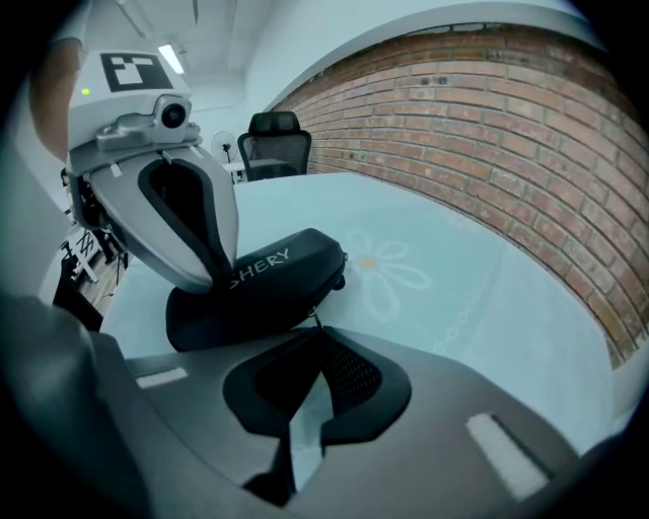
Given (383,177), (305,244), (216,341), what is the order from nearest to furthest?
(216,341) < (305,244) < (383,177)

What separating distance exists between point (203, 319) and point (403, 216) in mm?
370

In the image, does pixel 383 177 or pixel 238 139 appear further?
pixel 238 139

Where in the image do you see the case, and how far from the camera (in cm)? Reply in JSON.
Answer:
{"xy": [269, 285], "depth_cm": 9.3}

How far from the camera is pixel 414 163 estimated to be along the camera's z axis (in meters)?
0.510

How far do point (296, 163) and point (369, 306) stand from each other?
1.146 meters

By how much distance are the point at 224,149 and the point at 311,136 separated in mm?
3461

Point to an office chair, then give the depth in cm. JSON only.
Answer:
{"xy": [275, 143], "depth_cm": 90.7}

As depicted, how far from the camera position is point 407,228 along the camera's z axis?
0.274m

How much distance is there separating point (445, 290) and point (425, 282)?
1.08 inches

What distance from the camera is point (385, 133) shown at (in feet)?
1.823

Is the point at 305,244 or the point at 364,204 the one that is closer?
the point at 305,244

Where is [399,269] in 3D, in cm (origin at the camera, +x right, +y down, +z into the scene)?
(9.2, 1.9, 18.4)

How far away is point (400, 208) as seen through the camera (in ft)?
1.173

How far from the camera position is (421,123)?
1.362ft

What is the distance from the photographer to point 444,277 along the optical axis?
17.3cm

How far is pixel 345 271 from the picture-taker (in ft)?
0.588

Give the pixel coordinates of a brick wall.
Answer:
[487,133]

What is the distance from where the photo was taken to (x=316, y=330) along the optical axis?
0.338 feet

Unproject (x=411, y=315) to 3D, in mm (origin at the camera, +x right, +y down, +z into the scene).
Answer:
(82, 60, 131)
